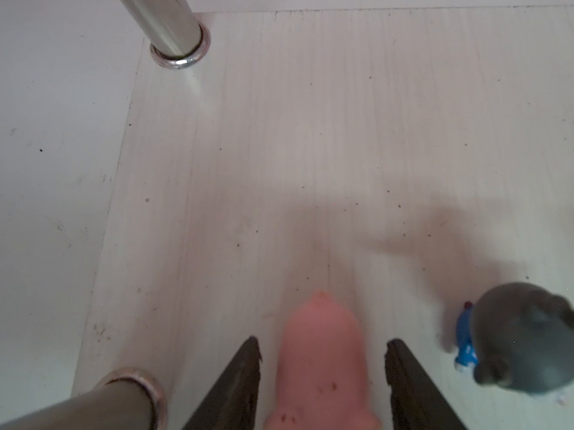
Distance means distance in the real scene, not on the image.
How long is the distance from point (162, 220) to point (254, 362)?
0.071 m

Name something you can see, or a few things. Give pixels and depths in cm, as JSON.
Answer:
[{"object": "grey figurine", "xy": [532, 339], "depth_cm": 7.2}]

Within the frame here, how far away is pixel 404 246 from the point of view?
120mm

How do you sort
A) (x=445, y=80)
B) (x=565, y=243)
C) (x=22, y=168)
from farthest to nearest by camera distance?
(x=22, y=168) > (x=445, y=80) > (x=565, y=243)

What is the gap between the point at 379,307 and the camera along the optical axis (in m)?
0.116

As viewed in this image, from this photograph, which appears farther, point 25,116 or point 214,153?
point 25,116

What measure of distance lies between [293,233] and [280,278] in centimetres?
1.8

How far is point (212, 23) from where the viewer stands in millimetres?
159

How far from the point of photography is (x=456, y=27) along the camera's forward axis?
0.468ft

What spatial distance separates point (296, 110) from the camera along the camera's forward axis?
0.140 metres

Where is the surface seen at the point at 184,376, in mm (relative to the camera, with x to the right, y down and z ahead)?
(-37, 55, 119)

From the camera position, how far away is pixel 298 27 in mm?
152

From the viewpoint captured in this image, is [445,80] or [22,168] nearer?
[445,80]

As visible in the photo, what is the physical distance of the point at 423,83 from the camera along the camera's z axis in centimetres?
13.7

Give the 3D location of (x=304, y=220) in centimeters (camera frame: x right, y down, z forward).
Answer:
(0.9, 0.2, 12.7)

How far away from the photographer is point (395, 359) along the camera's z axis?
87 mm

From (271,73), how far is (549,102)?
140 mm

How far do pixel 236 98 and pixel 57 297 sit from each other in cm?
16.2
